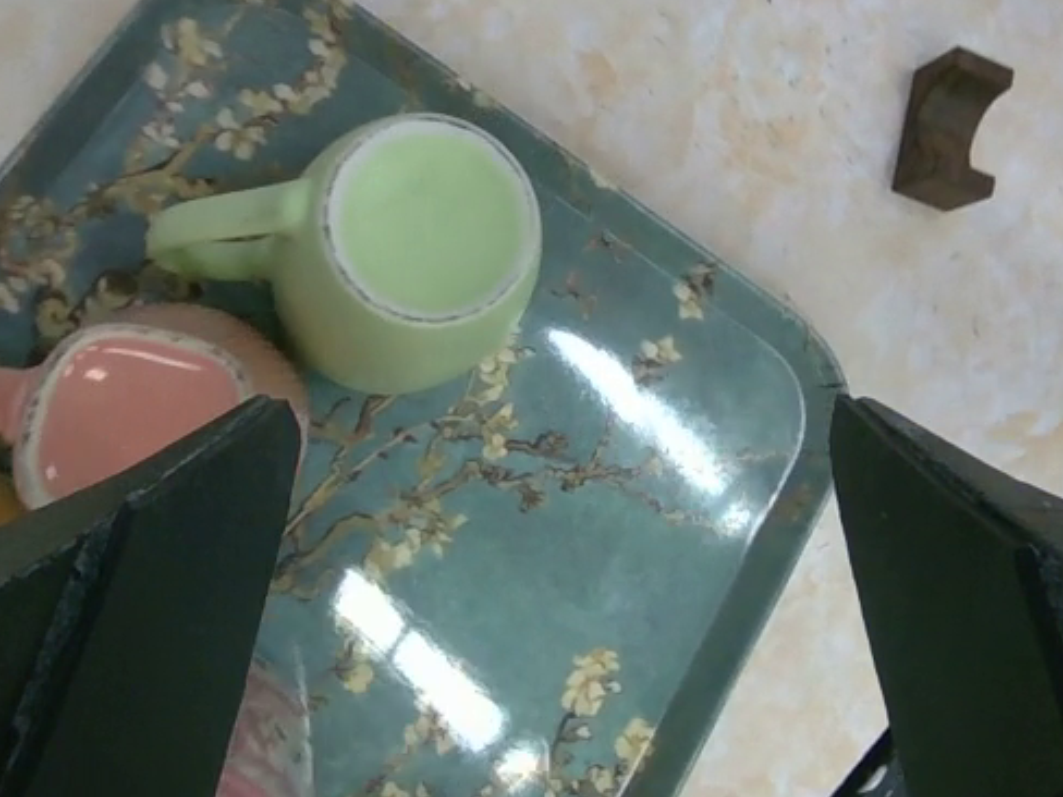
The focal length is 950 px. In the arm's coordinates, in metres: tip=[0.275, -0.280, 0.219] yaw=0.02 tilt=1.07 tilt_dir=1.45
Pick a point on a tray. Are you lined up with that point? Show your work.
Tray: at (554, 517)
Going straight down, the gripper lands at: (423, 452)
Offset right in the image: about 0.050 m
Offset up in the image: about -0.023 m
Image right, in the arm's axes = (cos(yaw), sin(yaw)) = (cos(0.02), sin(0.02)) = (1.000, 0.020)
Image up, in the arm's axes = (-sin(yaw), cos(yaw)) = (-0.020, 1.000)
Move = offset right * image right + offset up * image up = 0.050 * (1.000, 0.020) + (-0.023) * (-0.020, 1.000) = (0.050, -0.022) m
Goal = tip + move = (0.275, -0.280) + (0.050, -0.022) = (0.325, -0.302) m
Length of the move = sqrt(0.050^2 + (-0.022)^2) = 0.055 m
Lined up (within 0.02 m)? 0.055 >= 0.02, so no
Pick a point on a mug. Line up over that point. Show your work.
Mug: at (386, 240)
Going straight down, the gripper lands at: (423, 452)
Offset right in the image: about -0.022 m
Offset up in the image: about 0.051 m
Image right, in the arm's axes = (cos(yaw), sin(yaw)) = (cos(0.02), sin(0.02)) = (1.000, 0.020)
Image up, in the arm's axes = (-sin(yaw), cos(yaw)) = (-0.020, 1.000)
Move = offset right * image right + offset up * image up = -0.022 * (1.000, 0.020) + 0.051 * (-0.020, 1.000) = (-0.023, 0.051) m
Goal = tip + move = (0.275, -0.280) + (-0.023, 0.051) = (0.252, -0.229) m
Length of the move = sqrt((-0.023)^2 + 0.051^2) = 0.056 m
Already lined up (within 0.02 m)? 0.056 >= 0.02, so no
